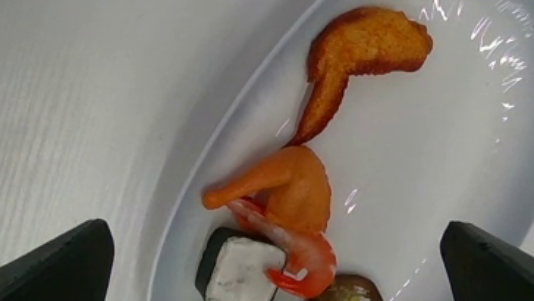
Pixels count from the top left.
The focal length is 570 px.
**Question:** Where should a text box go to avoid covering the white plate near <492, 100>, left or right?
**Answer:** Left

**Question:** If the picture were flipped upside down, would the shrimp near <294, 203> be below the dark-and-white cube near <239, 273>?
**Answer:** Yes

